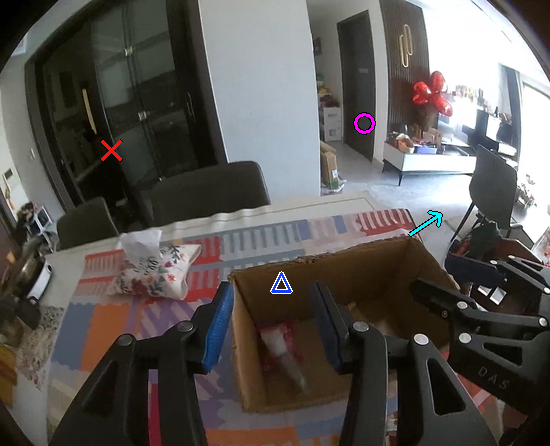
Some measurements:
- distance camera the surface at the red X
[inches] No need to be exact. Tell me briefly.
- Maybe 43 inches.
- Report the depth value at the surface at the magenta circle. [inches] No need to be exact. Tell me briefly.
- I'd estimate 96 inches.
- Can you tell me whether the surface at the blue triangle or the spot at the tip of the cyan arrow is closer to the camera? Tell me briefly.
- That would be the surface at the blue triangle.
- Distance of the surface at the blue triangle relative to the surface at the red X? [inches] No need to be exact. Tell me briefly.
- Somewhere around 62 inches.
